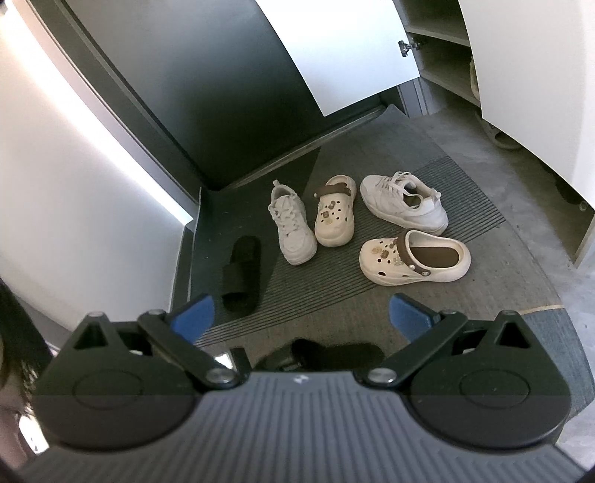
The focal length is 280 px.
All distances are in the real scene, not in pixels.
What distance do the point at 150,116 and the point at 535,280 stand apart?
1.36 meters

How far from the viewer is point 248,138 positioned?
1.10 metres

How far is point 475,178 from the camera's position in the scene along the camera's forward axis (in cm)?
65.3

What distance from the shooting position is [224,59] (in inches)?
33.73

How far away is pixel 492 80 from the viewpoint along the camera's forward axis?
412 millimetres

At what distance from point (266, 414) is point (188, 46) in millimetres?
1124

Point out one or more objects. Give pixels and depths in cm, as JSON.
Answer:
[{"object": "mat", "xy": [273, 288], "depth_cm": 76.4}]

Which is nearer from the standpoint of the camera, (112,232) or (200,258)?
(112,232)

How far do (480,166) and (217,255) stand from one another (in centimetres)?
91.9

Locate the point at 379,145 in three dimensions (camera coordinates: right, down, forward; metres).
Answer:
(0.271, -0.311, 0.918)

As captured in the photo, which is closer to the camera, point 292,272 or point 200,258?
point 292,272

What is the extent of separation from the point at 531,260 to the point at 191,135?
123.1 cm

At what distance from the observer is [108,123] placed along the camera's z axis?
741mm

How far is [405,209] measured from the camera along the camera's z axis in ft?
1.99

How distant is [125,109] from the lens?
0.80 m

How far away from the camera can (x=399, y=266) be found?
0.56 meters

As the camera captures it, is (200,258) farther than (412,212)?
Yes

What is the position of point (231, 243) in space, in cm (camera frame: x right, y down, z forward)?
(-25.1, 3.5, 96.8)
